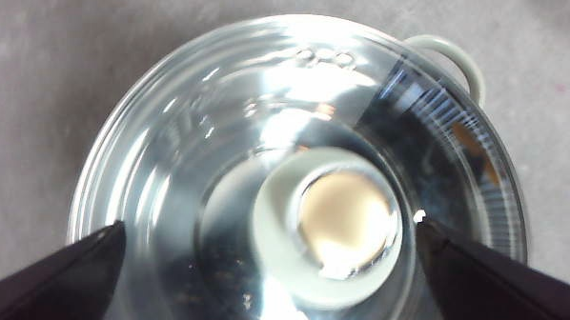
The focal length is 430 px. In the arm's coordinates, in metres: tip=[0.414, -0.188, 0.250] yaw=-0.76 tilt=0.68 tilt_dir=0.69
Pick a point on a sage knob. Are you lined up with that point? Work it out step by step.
Sage knob: pixel (330, 222)
Going straight down, the gripper lands at: (258, 251)
Offset right in the image ≈ 0.028 m
Offset up in the image ≈ 0.010 m
Image right, in the arm's axes = (cos(yaw), sin(yaw)) = (cos(-0.76), sin(-0.76)) = (0.725, -0.689)
Image up, in the arm's axes = (-sin(yaw), cos(yaw)) = (0.689, 0.725)
Move = offset right · image right + offset up · image up = 0.028 · (0.725, -0.689) + 0.010 · (0.689, 0.725) = (0.027, -0.012) m
New position = tip + move = (0.414, -0.188) + (0.027, -0.012) = (0.441, -0.200) m
Distance to move = √(0.027² + (-0.012)²) = 0.030 m
Lined up (within 0.02 m)? 0.030 ≥ 0.02, so no
